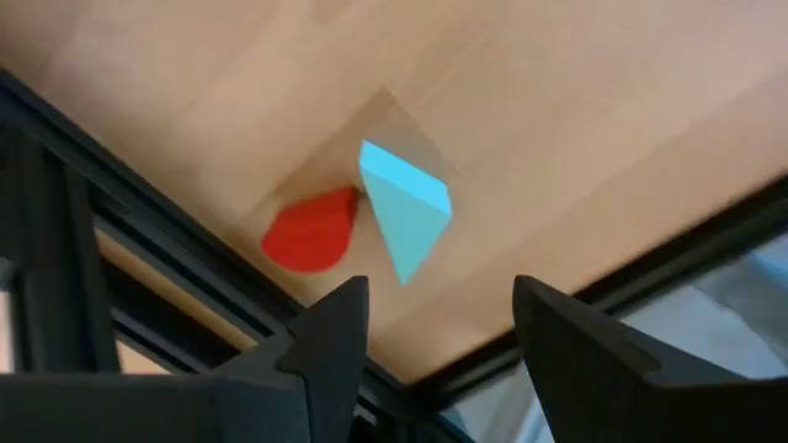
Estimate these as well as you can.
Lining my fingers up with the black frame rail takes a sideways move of five inches to the left.
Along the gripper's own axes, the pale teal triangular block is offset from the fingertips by zero inches to the left, zero inches up and two inches forward.
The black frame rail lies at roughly seven inches from the camera.
